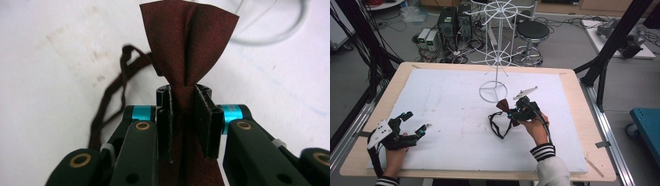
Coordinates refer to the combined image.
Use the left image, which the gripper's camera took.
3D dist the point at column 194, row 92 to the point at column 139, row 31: 0.146 m
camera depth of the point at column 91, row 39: 0.216 m
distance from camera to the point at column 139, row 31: 0.215 m
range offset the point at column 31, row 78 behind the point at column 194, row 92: 0.097 m
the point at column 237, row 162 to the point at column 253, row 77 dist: 0.143 m
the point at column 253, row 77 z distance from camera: 0.181 m
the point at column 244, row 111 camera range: 0.081 m
